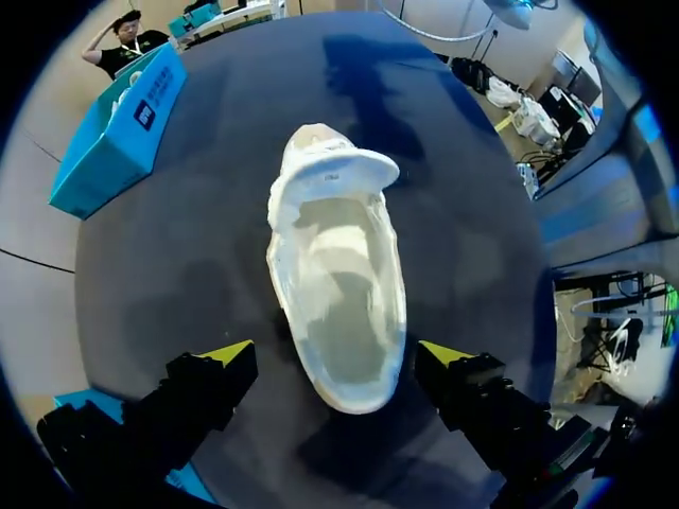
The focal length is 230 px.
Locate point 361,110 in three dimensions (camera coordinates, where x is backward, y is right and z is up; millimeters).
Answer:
(-294, 37, 233)

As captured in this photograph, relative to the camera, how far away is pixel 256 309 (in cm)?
24.0

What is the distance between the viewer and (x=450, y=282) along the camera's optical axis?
24.5cm

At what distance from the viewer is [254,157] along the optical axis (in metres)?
0.278

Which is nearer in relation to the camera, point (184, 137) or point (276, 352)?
point (276, 352)

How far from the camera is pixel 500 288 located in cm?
24.2

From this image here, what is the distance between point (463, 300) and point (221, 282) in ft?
0.969

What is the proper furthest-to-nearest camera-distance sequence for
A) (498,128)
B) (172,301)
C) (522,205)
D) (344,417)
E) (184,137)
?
(498,128), (184,137), (522,205), (172,301), (344,417)

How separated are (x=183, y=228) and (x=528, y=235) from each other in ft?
1.698

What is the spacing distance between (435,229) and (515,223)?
0.494ft

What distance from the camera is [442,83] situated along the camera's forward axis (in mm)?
317

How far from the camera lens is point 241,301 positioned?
242mm

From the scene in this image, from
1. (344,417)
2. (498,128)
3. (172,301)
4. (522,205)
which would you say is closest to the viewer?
(344,417)

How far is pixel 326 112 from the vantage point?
0.961ft

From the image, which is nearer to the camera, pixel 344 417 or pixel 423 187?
pixel 344 417

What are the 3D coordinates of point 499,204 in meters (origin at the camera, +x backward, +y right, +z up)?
(-0.265, 0.242, 0.083)

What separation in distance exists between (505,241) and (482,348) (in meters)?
0.153

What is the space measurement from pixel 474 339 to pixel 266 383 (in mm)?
258

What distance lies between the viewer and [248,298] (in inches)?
9.54

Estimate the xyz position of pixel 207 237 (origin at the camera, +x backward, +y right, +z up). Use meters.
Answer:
(-0.256, -0.169, 0.030)

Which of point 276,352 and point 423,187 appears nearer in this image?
point 276,352

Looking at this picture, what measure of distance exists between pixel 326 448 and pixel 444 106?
21.99 inches

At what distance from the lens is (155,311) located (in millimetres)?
237
